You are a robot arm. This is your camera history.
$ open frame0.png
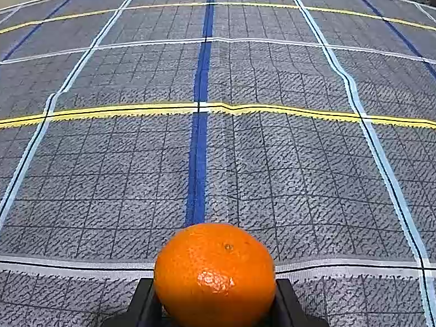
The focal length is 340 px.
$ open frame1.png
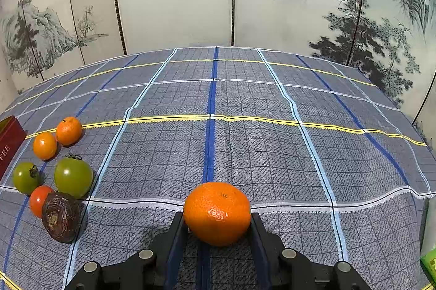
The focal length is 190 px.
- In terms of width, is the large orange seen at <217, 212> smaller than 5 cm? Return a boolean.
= True
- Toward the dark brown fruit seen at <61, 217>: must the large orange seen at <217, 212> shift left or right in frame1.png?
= left
